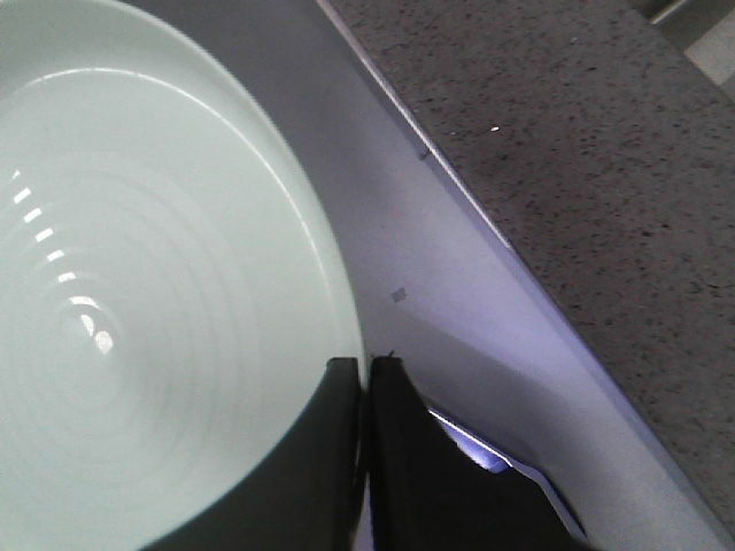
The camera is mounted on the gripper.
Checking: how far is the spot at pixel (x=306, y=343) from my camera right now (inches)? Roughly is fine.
5in from the camera.
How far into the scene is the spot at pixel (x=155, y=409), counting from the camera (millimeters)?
I'd say 146mm.
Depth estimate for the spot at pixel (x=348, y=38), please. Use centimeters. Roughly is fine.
The depth is 26cm.
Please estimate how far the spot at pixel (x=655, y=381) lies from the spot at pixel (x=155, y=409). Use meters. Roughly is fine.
0.18m
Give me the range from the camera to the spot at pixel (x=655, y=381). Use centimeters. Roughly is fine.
22cm, roughly.
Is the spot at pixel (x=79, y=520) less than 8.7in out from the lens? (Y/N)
Y
